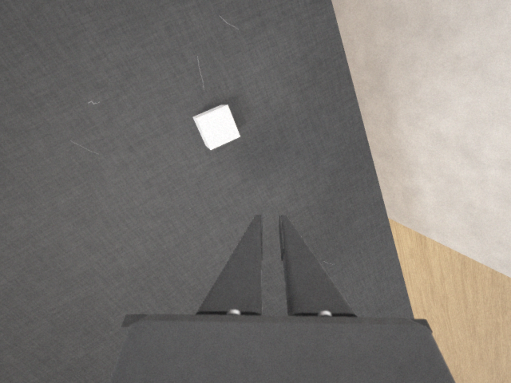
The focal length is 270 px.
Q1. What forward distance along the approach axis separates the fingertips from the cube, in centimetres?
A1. The cube: 10.2cm.

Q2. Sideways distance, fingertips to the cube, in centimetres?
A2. From here, 4.4cm to the left.

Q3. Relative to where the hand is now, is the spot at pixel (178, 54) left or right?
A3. Looks like left.

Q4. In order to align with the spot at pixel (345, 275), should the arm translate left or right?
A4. It's right for the spot at pixel (345, 275).

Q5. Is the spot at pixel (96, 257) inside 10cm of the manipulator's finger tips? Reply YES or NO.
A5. NO.

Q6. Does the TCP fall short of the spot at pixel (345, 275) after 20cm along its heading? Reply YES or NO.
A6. NO.

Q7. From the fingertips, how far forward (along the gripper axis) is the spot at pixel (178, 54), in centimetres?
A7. 14.2cm forward.

